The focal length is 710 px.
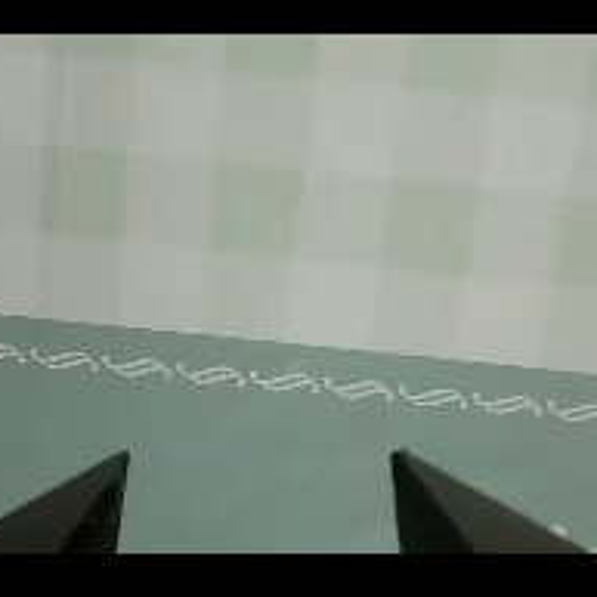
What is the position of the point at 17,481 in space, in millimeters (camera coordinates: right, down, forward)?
(-142, 92, 348)

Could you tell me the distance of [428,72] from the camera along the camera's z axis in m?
0.337

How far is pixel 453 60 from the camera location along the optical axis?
337mm

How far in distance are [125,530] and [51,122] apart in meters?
0.203

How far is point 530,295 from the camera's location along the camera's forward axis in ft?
1.153

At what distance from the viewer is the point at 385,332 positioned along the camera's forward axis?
34.9cm

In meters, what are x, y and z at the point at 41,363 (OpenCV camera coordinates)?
(-0.127, 0.032, 0.344)

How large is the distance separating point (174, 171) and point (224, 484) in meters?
0.156

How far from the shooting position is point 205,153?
13.22 inches

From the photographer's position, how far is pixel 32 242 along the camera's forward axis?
338 millimetres

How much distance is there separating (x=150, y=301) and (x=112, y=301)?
0.018 metres

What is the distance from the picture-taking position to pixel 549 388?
357 mm

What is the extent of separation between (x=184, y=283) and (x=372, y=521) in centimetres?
15.3

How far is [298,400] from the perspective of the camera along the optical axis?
1.147 feet

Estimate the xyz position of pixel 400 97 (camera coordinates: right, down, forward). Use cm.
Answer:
(4.7, -9.3, 33.7)

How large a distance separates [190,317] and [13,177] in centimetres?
10.7

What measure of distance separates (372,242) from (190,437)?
0.431ft

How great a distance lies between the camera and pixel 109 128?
33.2cm
